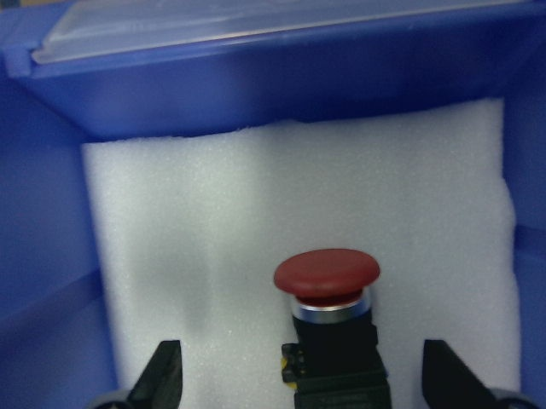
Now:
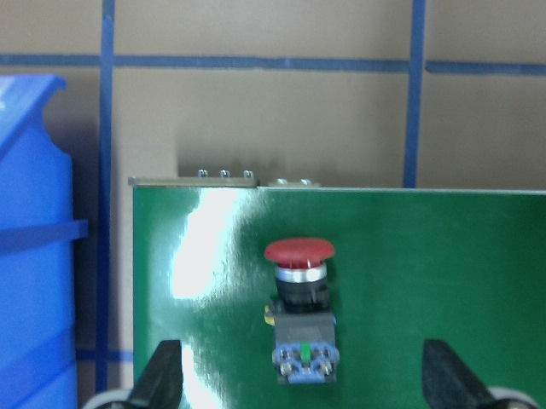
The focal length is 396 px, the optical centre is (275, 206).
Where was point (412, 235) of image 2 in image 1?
out of view
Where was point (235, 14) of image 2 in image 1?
out of view
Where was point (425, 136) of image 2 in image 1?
out of view
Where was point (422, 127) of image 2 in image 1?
out of view
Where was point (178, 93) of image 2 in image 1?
out of view
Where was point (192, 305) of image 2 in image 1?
out of view
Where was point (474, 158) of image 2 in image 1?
out of view
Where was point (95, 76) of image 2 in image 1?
out of view
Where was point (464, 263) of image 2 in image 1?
out of view
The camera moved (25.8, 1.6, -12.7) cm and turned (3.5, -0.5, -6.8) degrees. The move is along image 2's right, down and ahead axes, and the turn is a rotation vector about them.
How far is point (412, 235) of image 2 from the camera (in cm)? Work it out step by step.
Match in image 1: out of view, so can't triangulate
Depth by eye: about 24.4 cm
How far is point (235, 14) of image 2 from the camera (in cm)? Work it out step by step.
Match in image 1: out of view, so can't triangulate
Depth by eye: about 30.5 cm
